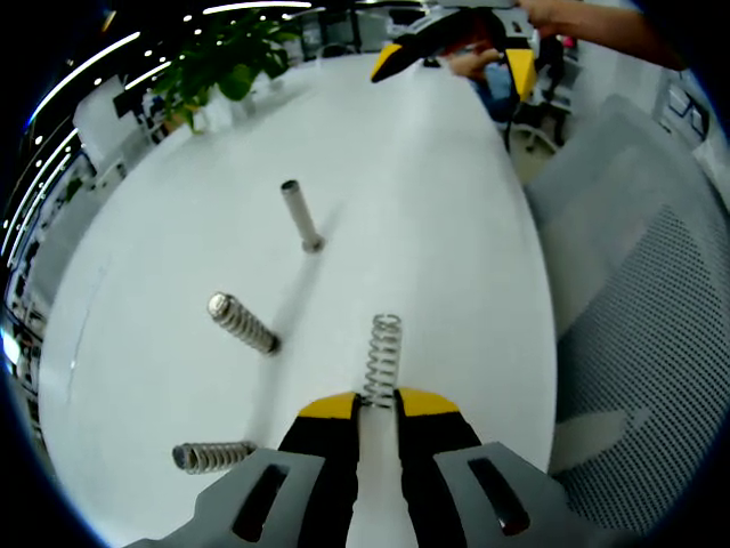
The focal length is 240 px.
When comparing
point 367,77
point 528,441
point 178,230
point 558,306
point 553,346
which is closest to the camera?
point 528,441

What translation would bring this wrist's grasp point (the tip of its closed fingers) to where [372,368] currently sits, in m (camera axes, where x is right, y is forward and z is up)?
(-0.004, 0.013, 0.009)

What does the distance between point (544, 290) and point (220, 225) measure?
29.3cm

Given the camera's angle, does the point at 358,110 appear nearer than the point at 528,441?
No

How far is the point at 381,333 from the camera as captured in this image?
0.457ft

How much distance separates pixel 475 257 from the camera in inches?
6.40

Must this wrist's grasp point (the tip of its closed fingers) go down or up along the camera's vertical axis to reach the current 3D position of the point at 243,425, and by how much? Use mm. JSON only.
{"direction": "down", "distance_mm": 30}

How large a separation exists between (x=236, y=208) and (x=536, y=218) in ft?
1.003

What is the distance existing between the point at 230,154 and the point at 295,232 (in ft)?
0.852

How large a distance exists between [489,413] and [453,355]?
1.63 inches

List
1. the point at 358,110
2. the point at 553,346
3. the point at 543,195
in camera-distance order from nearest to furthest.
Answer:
the point at 553,346 → the point at 543,195 → the point at 358,110

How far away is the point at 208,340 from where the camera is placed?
0.470 ft

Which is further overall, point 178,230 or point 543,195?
point 178,230

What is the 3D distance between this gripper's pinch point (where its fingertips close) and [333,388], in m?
0.027

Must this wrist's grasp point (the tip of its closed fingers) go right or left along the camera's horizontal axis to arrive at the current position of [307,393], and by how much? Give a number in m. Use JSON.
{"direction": "left", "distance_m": 0.041}

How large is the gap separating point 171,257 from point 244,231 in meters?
0.102

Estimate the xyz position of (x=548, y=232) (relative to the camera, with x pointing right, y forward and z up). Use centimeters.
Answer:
(16.2, 18.0, 4.3)

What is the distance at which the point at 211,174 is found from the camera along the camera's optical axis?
27.9 cm

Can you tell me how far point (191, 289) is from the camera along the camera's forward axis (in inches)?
6.66

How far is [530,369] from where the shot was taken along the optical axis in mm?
117

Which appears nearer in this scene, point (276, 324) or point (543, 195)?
point (276, 324)

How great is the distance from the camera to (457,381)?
0.120 m

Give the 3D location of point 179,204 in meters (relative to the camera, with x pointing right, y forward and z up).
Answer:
(-0.274, 0.249, 0.105)

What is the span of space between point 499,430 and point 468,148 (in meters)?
0.284

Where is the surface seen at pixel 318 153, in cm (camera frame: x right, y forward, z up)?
(-6.6, 25.9, 15.1)

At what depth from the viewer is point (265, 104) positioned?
18.56 inches

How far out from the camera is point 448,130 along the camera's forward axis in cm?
27.5
